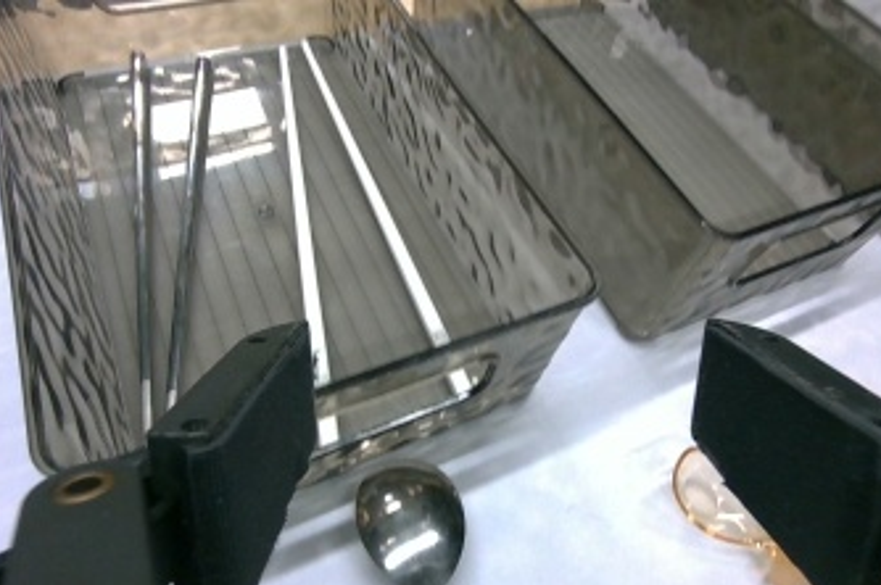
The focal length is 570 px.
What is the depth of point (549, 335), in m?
0.183
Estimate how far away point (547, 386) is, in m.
0.240
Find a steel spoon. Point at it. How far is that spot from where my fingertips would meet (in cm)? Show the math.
Where the fingertips would meet: at (509, 354), depth ≈ 11.4 cm
Steel spoon: at (412, 520), depth ≈ 19.0 cm
Ahead = object depth - fingertip depth = 19.0 - 11.4 = 7.6 cm
Right of the fingertips ≈ -2.6 cm
Down from the fingertips ≈ 6.0 cm
Total distance = sqrt(ahead^2 + right^2 + down^2) = sqrt(7.6^2 + (-2.6)^2 + 6.0^2) = 10.0 cm
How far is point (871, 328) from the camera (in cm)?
28.4
